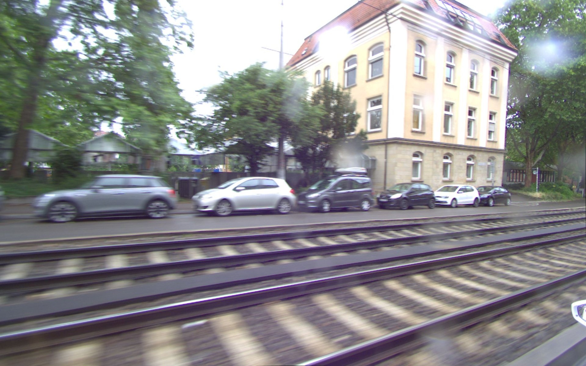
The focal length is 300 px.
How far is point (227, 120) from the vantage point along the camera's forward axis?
571 inches

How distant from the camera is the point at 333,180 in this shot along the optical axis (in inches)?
562

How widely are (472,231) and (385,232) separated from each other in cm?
269

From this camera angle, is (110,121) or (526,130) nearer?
(110,121)

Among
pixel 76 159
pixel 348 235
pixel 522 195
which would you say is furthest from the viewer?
pixel 522 195

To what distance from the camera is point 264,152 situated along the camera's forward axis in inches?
756

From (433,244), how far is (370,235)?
1.79m

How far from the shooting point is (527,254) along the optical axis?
21.5ft

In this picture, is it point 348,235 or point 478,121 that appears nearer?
point 348,235

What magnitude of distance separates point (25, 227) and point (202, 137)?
8110 millimetres

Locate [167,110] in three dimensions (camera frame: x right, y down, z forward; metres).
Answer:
(-5.74, -3.22, 13.45)

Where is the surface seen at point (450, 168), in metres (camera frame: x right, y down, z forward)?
(13.70, -1.39, 26.60)

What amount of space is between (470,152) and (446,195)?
1184 cm

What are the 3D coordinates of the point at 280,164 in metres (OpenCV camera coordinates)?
(-0.85, -1.15, 17.46)

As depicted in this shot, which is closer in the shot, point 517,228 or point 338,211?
point 517,228

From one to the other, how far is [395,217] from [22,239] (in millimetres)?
10006

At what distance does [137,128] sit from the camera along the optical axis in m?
11.8

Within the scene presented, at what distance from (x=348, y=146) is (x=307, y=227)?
12.0 meters

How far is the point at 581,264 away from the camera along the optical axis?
5746 mm

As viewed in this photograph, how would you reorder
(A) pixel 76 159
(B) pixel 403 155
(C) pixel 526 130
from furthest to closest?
1. (C) pixel 526 130
2. (B) pixel 403 155
3. (A) pixel 76 159

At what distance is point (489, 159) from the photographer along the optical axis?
30294 mm

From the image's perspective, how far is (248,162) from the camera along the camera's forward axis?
1798cm

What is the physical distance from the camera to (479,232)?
29.3 ft
